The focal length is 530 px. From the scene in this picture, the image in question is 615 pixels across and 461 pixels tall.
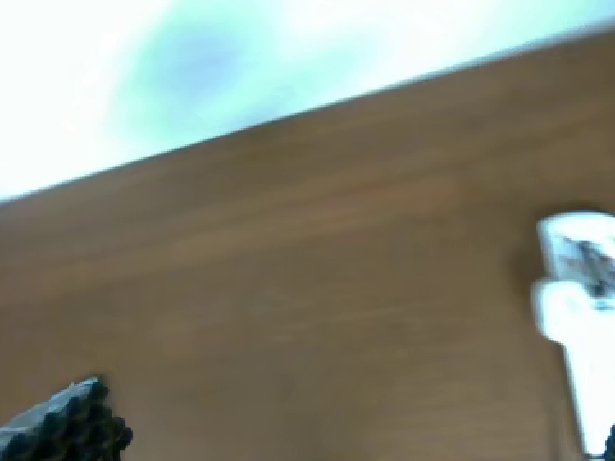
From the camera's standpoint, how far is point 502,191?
19.32 inches

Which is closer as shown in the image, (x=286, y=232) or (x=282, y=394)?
(x=282, y=394)

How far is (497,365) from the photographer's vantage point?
0.450 meters

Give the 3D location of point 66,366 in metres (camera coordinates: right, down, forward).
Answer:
(-0.277, 0.158, 0.657)

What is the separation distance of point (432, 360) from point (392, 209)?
0.154m

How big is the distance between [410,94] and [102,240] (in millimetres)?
415

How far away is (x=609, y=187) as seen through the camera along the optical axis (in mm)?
449

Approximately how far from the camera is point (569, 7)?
0.471m

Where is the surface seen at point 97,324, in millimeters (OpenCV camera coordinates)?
(-242, 109, 656)

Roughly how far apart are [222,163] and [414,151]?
0.234 m

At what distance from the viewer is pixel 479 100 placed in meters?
0.527

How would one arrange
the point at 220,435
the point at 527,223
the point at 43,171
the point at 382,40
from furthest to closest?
the point at 43,171
the point at 220,435
the point at 382,40
the point at 527,223

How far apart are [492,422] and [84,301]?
490mm

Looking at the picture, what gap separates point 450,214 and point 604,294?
165mm

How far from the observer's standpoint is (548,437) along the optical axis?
41.8 centimetres

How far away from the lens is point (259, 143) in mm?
630

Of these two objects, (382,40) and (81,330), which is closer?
(382,40)

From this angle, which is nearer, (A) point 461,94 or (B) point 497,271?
(B) point 497,271

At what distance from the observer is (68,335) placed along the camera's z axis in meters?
0.669

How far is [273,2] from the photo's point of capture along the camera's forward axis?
1.502 feet

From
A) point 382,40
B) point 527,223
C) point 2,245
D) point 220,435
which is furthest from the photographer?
point 2,245

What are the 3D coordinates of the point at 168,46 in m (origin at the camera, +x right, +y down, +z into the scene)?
(-0.127, -0.170, 0.506)

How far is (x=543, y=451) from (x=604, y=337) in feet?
0.353
